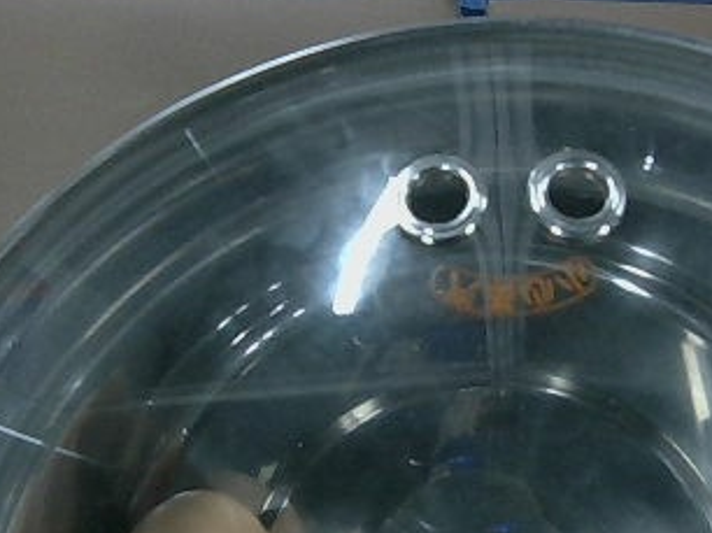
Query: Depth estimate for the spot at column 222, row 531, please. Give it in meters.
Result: approximately 0.25 m
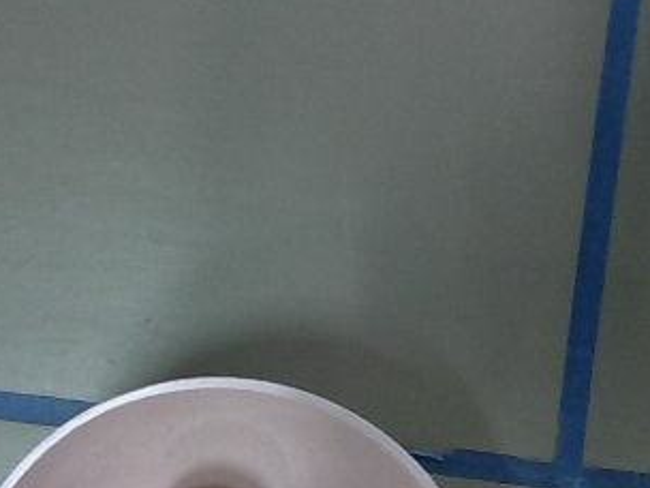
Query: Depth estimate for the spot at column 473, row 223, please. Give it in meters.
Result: approximately 0.33 m
